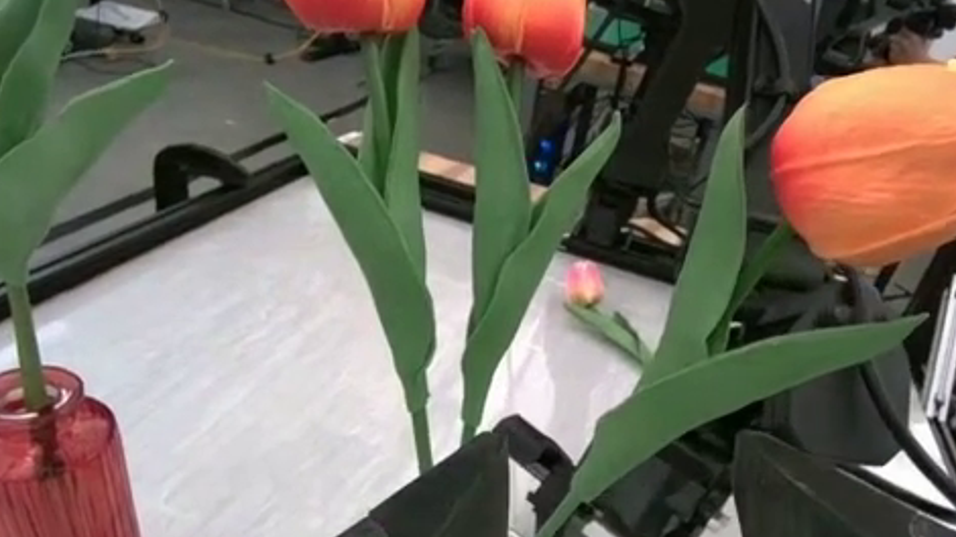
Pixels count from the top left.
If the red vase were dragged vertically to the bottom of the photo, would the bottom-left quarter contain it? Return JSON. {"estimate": "yes"}
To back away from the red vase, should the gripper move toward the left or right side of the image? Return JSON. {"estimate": "right"}
